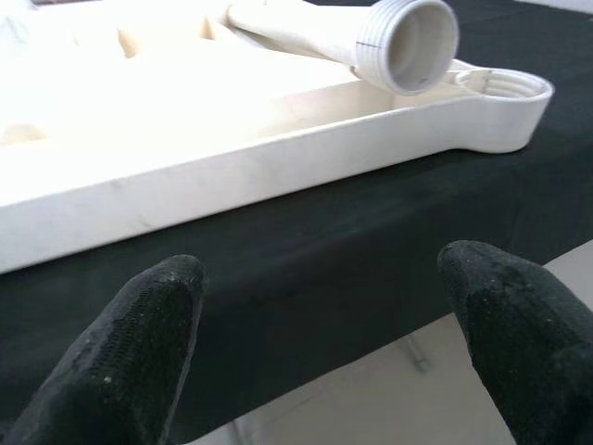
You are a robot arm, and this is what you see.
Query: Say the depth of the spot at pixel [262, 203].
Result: 9 in.
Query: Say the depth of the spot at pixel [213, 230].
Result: 9 in.
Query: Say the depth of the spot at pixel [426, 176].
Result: 10 in.
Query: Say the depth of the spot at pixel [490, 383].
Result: 3 in.
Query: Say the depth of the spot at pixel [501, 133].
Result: 10 in.
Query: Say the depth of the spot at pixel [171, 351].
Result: 3 in.
